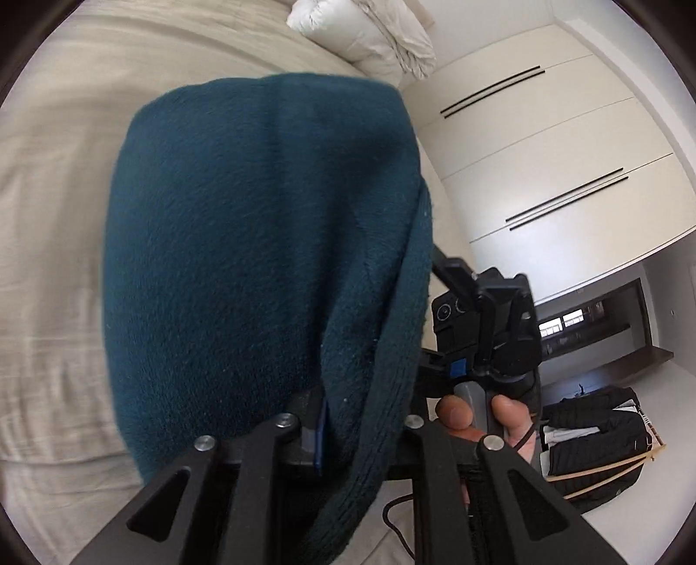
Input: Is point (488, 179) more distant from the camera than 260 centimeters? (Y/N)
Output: N
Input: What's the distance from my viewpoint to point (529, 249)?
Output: 1.311 meters from the camera.
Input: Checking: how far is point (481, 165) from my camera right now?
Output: About 1.445 meters from the camera.
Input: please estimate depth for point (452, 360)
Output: It's 0.188 meters away.
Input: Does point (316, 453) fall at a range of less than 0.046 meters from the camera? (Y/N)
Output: N
